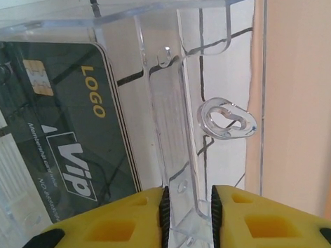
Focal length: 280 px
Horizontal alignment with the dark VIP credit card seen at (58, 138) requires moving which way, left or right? Left
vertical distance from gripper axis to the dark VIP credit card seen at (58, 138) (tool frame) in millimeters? 21 millimeters up
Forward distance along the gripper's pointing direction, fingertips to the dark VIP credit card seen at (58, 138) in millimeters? Around 6 millimeters
